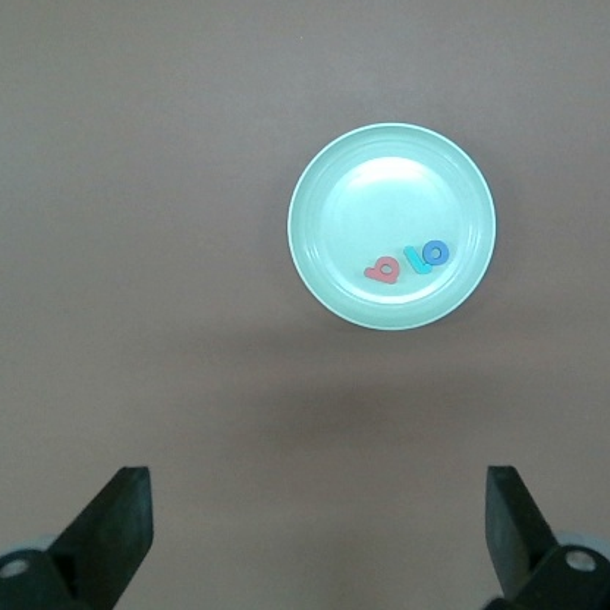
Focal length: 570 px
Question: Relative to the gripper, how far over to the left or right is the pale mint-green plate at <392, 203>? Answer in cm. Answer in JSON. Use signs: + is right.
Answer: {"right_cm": 4}

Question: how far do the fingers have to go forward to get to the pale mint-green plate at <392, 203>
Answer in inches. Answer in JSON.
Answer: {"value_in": 16}

